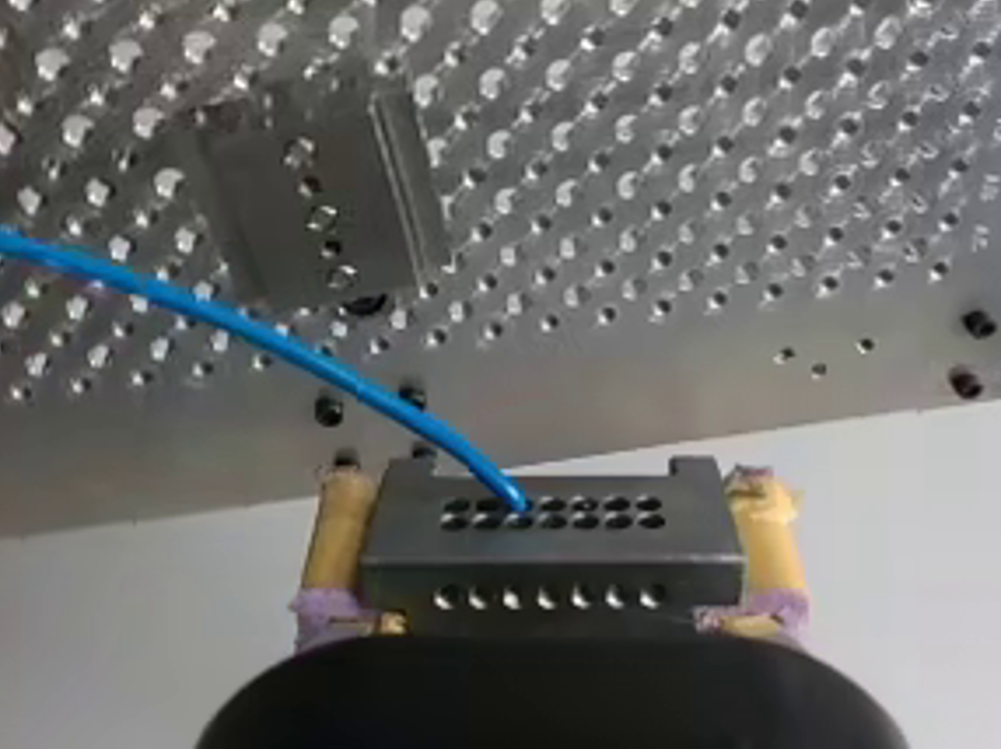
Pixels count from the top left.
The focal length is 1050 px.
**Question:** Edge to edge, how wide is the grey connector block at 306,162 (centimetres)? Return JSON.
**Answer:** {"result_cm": 4.3}

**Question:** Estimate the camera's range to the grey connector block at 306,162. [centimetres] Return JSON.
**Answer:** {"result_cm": 19.7}

